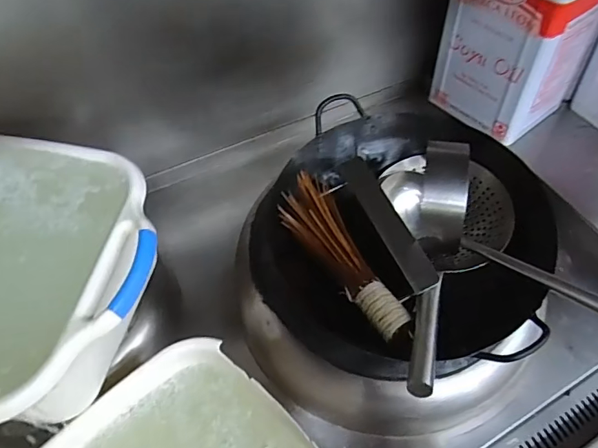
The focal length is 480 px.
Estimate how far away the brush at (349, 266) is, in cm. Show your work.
Edge pixels: (284, 192), (412, 339)
Actual size across the line of sight ≈ 28.9 cm
Size in pixels = √((412 - 284)² + (339 - 192)²) = 195 px
Depth = focal length · actual size / size in pixels = 480 · 28.9 / 195 = 71.1 cm
